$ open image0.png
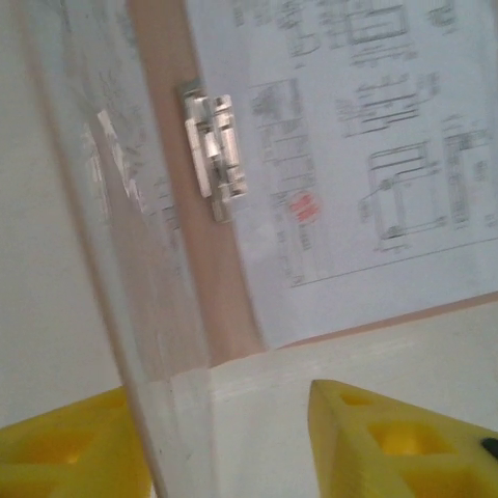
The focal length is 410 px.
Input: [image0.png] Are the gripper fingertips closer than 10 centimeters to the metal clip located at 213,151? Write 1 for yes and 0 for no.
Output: 0
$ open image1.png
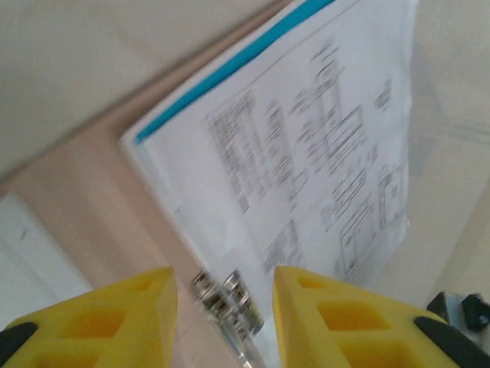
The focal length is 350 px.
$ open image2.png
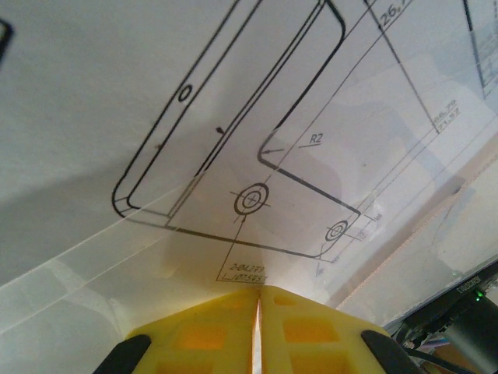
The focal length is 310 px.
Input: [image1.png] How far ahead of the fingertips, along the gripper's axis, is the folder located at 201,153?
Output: Around 7.3 centimeters to go.
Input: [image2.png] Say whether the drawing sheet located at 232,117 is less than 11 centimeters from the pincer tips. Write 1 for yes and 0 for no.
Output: 1
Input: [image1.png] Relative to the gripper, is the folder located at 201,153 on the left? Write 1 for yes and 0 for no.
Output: 1
